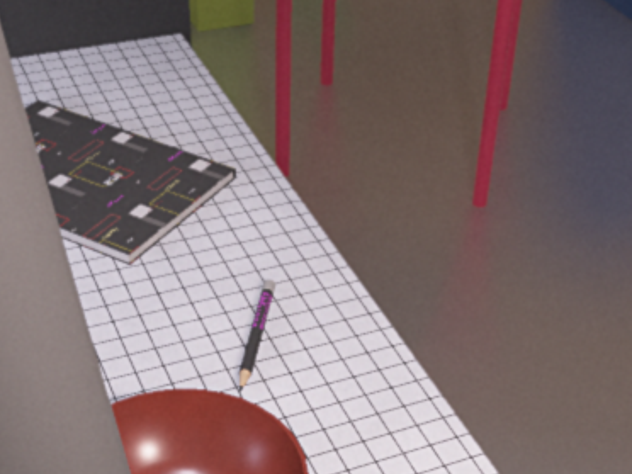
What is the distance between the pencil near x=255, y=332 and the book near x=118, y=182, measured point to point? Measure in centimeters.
23.5cm.
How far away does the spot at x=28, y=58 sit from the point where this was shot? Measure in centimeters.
124.0cm.
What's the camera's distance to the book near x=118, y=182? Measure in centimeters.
103.4cm.
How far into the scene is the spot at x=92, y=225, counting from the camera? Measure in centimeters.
98.1cm.
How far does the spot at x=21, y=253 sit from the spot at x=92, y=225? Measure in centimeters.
75.4cm.
